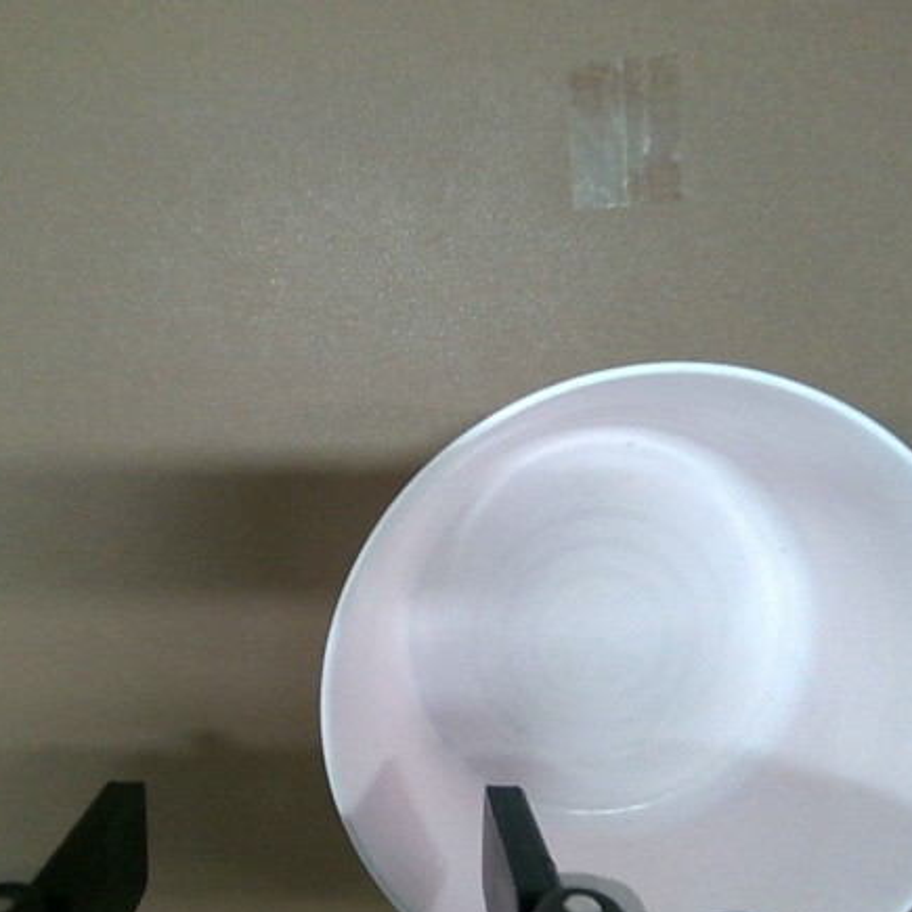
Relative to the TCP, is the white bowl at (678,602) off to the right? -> yep
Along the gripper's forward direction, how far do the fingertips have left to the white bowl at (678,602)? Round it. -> 2cm
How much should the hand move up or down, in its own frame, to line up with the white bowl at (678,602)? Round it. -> up 4cm
